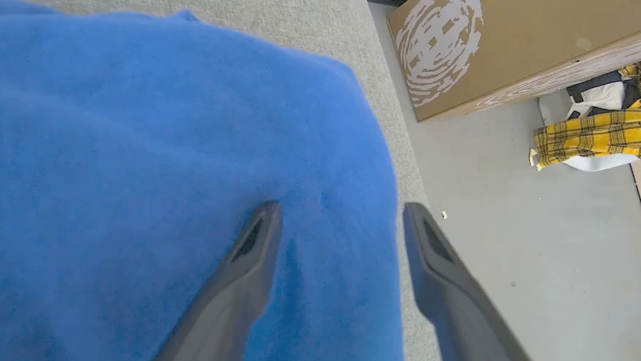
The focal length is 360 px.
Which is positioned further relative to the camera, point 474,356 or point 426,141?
point 426,141

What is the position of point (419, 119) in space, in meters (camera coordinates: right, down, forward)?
(0.211, -0.130, 0.743)

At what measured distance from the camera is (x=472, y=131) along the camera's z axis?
822 millimetres

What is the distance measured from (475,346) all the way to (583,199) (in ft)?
4.141

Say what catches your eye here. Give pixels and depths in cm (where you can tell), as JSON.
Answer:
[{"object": "blue shirt", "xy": [62, 196]}, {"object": "floor", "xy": [533, 254], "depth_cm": 87.2}]

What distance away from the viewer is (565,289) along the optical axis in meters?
0.924

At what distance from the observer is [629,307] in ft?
3.621

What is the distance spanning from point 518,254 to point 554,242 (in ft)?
0.582

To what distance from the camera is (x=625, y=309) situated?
3.561 feet

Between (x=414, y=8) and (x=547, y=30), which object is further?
(x=414, y=8)

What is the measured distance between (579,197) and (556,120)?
0.870 ft

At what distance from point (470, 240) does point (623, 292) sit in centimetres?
79.6

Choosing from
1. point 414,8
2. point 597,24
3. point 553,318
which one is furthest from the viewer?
point 553,318

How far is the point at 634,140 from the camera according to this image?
0.804 metres

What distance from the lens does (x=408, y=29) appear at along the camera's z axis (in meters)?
0.723

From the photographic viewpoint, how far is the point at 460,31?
0.628 metres

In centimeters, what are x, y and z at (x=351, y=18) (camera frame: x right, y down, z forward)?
(2.1, -10.8, 23.2)

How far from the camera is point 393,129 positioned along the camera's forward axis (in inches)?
9.16
